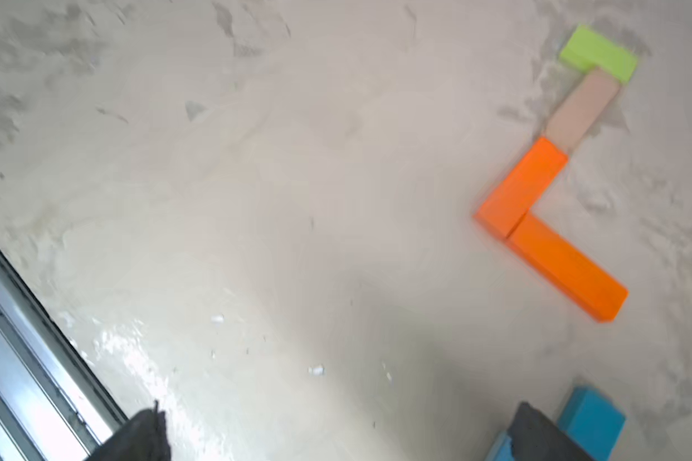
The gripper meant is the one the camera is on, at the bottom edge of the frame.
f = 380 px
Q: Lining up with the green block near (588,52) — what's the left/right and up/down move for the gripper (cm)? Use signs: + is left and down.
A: (-22.5, -6.9)
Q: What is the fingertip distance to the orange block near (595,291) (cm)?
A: 26.7
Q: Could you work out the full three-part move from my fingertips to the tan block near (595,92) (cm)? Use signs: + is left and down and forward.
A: (-22.4, -4.0, +28.6)
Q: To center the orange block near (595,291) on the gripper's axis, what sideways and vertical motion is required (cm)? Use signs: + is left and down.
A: (-19.0, +7.7)
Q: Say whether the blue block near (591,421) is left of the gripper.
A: no
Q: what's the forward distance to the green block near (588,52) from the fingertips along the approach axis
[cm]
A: 31.3
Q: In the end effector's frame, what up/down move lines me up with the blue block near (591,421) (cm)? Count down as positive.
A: +13.4
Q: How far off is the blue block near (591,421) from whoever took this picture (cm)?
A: 25.3
